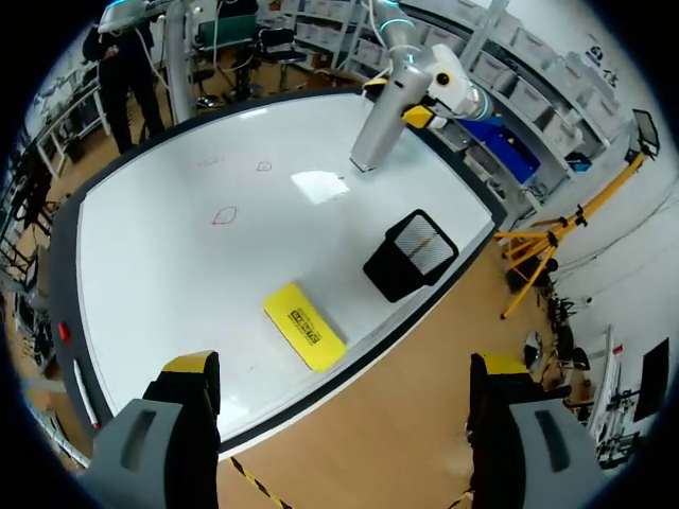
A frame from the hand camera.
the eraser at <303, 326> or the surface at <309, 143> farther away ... the surface at <309, 143>
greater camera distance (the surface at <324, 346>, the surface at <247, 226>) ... the surface at <247, 226>
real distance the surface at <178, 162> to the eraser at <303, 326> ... 405 mm
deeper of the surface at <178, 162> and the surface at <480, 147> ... the surface at <480, 147>
